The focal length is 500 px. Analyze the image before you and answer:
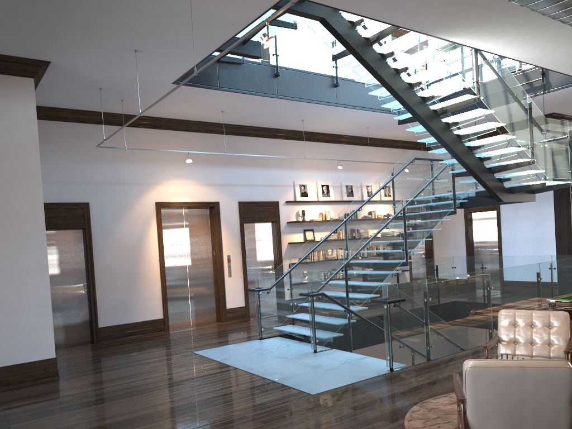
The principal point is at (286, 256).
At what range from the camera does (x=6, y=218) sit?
21.9 ft

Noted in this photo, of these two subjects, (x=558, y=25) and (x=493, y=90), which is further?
(x=493, y=90)

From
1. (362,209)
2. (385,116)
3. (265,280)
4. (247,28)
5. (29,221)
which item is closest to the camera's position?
(29,221)

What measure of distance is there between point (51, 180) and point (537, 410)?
8.66m

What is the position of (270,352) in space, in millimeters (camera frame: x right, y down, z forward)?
(-242, 1505, 7818)

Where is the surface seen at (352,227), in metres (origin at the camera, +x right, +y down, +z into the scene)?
(1.35, -0.61, 10.13)

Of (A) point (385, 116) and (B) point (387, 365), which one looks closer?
(B) point (387, 365)

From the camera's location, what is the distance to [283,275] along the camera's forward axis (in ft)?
29.6

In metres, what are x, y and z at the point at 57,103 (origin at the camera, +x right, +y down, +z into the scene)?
(-4.00, -2.70, 8.69)

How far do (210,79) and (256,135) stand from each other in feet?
10.5

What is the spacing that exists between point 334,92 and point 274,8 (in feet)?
12.6

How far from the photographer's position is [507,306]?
7778 mm

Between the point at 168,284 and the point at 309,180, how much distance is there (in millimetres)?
4392

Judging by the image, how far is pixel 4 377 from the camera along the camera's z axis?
6612mm

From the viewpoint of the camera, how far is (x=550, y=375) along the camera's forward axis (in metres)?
3.16

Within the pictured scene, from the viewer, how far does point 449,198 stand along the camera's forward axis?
9589 millimetres

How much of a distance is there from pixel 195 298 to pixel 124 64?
537cm

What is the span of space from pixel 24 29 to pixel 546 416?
6.56 meters

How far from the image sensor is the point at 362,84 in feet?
34.3

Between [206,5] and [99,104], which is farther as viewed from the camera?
[99,104]

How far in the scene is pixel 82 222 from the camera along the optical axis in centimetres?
937

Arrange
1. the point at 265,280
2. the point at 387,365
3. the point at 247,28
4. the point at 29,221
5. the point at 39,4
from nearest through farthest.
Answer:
the point at 39,4
the point at 387,365
the point at 29,221
the point at 247,28
the point at 265,280

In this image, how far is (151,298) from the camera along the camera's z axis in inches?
399
